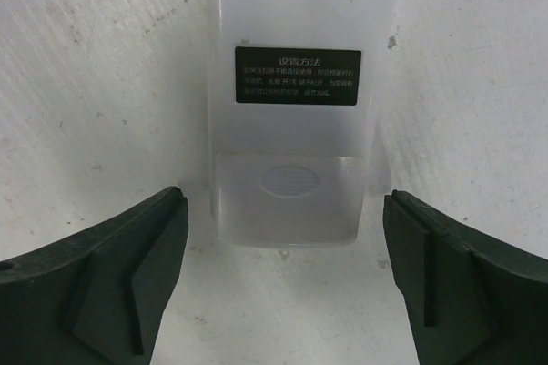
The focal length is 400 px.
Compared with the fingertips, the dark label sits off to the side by 1 mm to the right.
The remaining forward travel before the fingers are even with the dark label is 10 mm.
